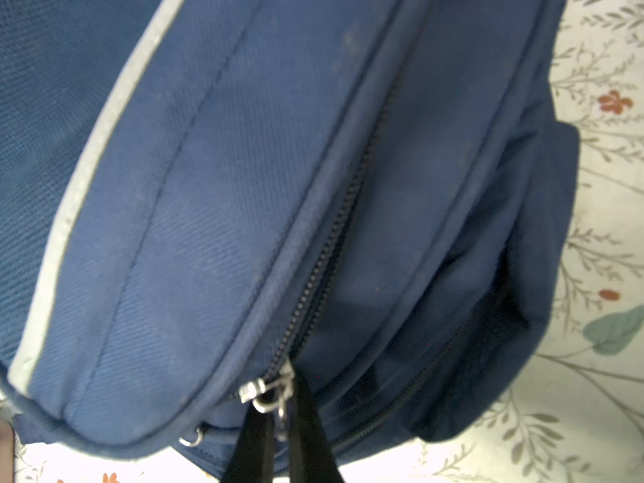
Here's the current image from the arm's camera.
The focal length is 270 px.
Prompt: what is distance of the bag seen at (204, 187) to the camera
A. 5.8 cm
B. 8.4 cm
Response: A

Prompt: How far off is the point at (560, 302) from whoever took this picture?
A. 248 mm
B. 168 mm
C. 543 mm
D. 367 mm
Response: B

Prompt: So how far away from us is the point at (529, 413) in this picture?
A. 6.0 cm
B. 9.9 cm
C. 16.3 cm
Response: C

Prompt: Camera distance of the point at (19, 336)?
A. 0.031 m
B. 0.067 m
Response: B

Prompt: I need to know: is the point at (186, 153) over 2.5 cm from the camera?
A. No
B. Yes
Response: B

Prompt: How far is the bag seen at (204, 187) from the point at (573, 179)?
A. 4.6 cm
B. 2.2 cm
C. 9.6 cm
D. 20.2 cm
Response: D

